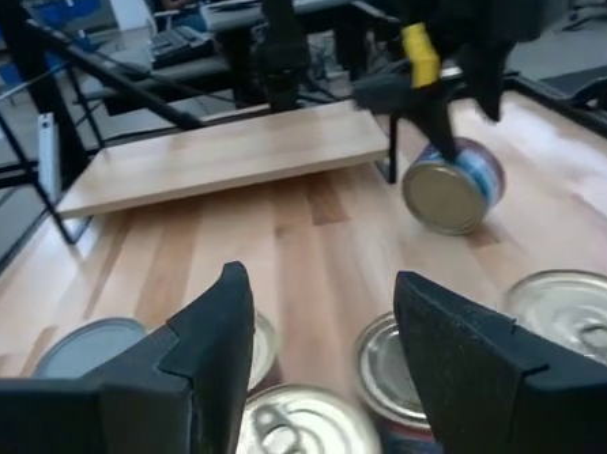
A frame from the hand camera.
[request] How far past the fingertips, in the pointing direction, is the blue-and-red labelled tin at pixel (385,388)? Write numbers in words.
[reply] ninety-six millimetres
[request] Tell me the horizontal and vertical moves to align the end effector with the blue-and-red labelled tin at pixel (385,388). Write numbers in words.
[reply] right: forty-four millimetres, down: one hundred eighteen millimetres
